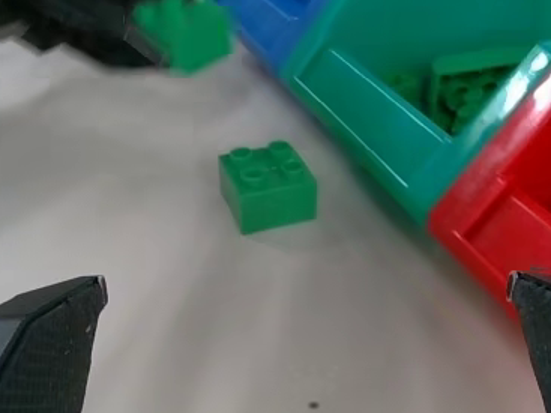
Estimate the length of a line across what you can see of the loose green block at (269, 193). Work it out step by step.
Physical size ≈ 3.6 cm
Edge pixels: (260, 147), (277, 227)
Apparent size = √((277 - 260)² + (227 - 147)²) = 82 px
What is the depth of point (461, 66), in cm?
28.3
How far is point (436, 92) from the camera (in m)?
0.28
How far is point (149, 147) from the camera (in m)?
0.29
